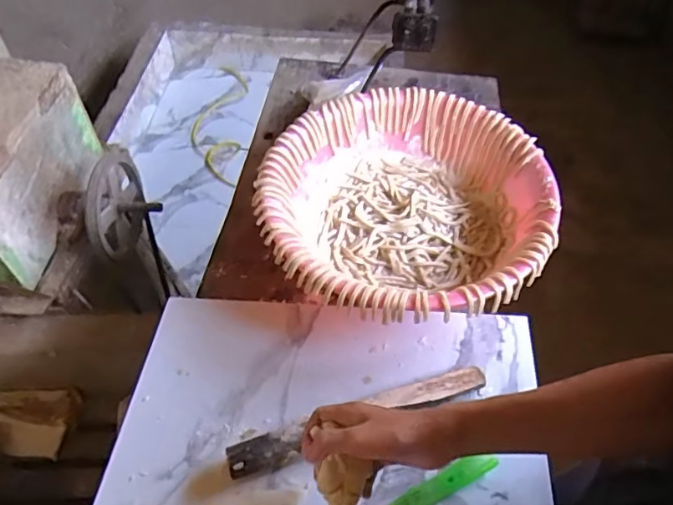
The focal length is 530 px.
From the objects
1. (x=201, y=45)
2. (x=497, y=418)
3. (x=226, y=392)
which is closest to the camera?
(x=497, y=418)

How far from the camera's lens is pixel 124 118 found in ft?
6.900

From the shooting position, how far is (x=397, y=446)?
478mm

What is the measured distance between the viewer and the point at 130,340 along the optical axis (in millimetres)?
1003

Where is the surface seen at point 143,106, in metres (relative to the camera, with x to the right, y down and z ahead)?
(-0.764, -0.597, 2.205)

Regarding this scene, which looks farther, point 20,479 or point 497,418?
point 20,479

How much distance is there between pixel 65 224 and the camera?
1.050m

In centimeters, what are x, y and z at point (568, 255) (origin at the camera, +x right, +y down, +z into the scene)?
(86.4, 0.9, 187.1)

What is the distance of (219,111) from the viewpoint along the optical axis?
235.9 cm

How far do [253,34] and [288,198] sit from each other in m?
1.886

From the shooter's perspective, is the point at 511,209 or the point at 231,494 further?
the point at 511,209

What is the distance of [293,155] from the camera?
801 mm

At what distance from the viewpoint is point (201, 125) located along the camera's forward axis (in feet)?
7.525

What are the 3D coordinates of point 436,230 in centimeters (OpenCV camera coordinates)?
(15.7, -3.5, 80.8)

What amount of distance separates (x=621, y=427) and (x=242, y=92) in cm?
235.4

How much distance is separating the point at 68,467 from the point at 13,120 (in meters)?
0.600

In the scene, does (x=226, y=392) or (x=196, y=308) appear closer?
(x=226, y=392)

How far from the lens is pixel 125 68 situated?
89.91 inches

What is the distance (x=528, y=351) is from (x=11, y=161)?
33.13 inches

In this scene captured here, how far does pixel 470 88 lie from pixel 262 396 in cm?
75.1

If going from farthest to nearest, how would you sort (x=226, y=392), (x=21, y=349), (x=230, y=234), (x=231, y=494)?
(x=21, y=349)
(x=230, y=234)
(x=226, y=392)
(x=231, y=494)

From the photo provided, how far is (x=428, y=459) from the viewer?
0.485m

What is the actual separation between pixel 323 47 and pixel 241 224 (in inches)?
70.40
